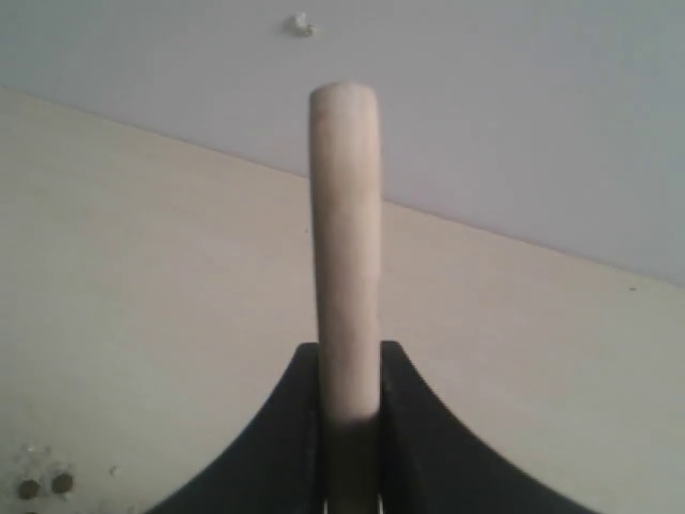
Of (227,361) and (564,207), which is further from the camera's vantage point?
(564,207)

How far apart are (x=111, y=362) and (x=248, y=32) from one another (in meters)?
0.266

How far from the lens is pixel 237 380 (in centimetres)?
28.6

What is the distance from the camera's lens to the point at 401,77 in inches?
15.08

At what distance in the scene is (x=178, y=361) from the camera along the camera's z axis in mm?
293

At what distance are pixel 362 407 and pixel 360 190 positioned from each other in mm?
37

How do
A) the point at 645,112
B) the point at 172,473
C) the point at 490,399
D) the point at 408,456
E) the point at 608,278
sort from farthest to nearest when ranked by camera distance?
the point at 608,278 → the point at 645,112 → the point at 490,399 → the point at 172,473 → the point at 408,456

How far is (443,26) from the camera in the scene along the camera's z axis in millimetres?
352

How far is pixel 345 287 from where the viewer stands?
0.264 ft

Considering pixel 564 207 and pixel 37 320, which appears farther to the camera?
pixel 564 207

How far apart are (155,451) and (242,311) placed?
99mm

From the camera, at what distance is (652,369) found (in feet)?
1.063

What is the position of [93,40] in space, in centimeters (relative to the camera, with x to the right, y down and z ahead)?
(-22.2, -17.6, 47.8)

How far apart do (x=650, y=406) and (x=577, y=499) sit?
8.5 cm

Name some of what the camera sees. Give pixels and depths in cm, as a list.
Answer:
- paint brush [345, 245]: 7.8 cm

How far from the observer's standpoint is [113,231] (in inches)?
14.83

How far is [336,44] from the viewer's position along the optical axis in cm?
38.9

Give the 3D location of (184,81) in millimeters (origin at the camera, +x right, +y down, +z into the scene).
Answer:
(-137, -136, 466)
